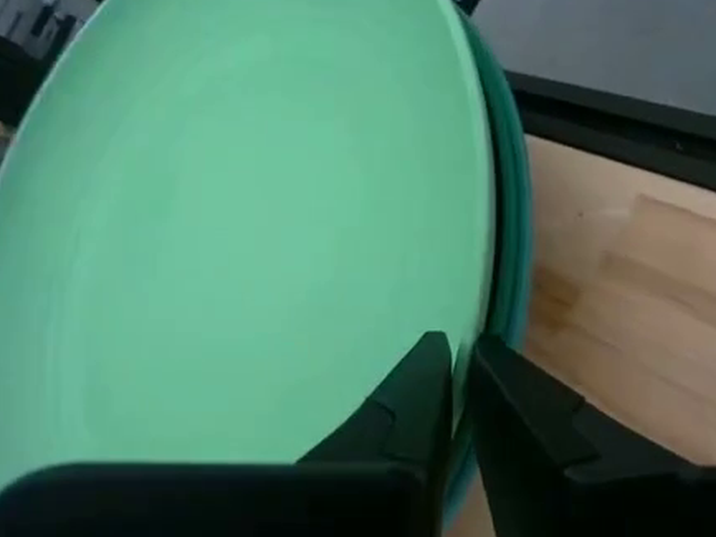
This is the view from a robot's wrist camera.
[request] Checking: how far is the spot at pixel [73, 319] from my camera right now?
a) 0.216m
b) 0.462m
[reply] a) 0.216m
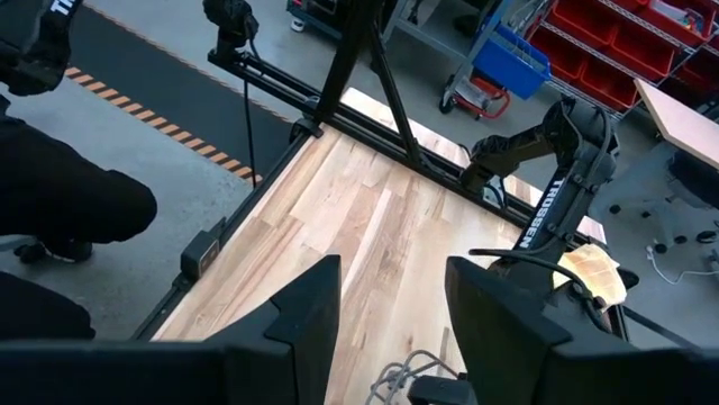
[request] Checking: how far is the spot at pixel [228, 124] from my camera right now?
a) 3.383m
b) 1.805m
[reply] b) 1.805m
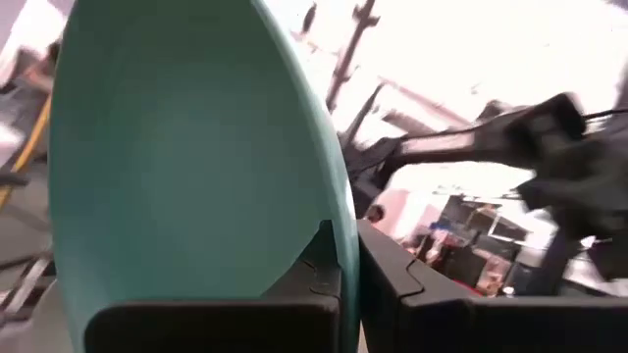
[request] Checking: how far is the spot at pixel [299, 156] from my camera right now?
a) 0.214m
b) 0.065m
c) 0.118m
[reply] c) 0.118m
